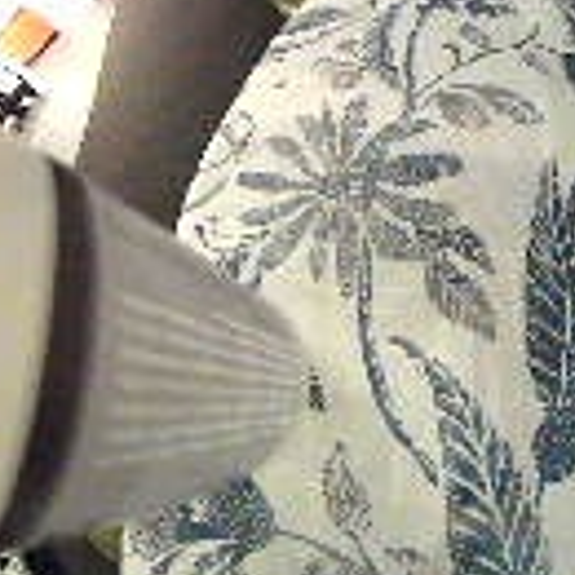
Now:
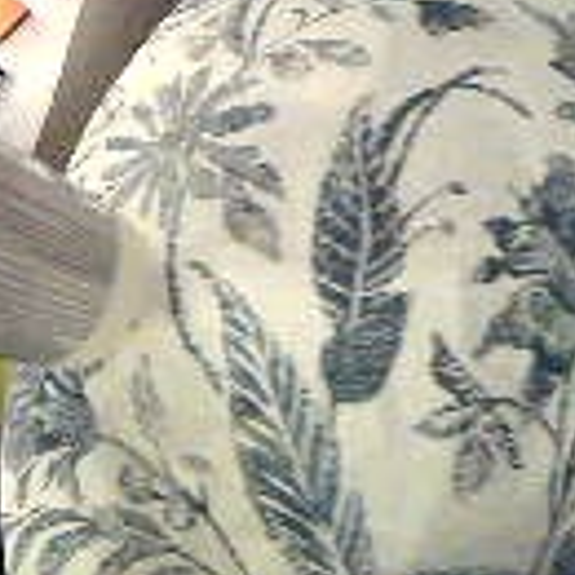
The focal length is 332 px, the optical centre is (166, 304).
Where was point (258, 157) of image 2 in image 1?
[456, 218]
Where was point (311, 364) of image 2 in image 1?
[525, 449]
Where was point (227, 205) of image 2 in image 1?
[429, 273]
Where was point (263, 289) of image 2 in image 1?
[478, 372]
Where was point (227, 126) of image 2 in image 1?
[411, 175]
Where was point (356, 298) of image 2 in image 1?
[563, 381]
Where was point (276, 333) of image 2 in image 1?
[494, 420]
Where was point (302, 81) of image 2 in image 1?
[482, 133]
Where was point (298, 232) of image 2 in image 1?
[510, 310]
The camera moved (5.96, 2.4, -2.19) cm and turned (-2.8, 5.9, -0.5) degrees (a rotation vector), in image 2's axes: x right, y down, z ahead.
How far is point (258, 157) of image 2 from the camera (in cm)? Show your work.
Match in image 1: (456, 218)
Lens distortion: too large to triangulate
Depth by eye ≈ 12.7 cm
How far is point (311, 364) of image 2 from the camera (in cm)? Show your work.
Match in image 1: (525, 449)
Lens distortion: too large to triangulate
Depth by eye ≈ 9.8 cm
